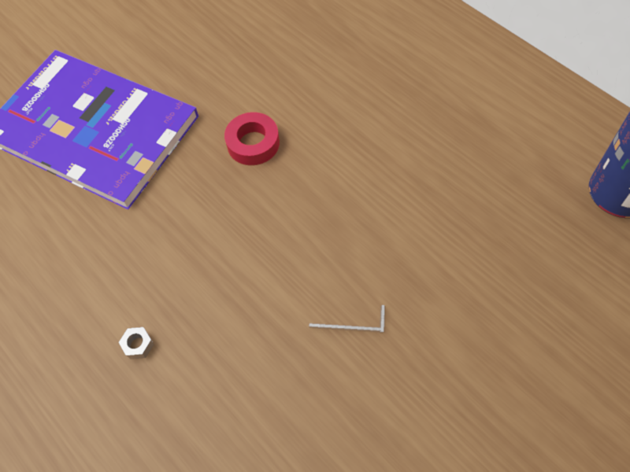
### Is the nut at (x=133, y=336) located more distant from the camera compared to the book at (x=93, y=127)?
nope

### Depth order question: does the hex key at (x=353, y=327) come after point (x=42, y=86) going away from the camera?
nope

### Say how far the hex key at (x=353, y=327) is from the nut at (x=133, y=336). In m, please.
0.211

